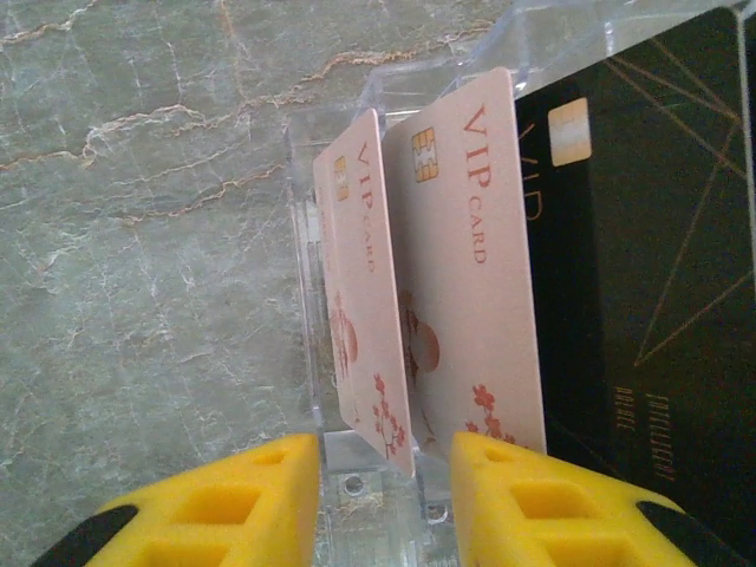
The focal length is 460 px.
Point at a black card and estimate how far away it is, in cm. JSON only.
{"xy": [644, 260], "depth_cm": 6.7}
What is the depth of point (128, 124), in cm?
15.1
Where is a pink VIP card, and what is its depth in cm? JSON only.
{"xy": [360, 307], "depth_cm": 11.9}
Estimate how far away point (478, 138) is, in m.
0.083
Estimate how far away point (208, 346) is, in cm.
15.5
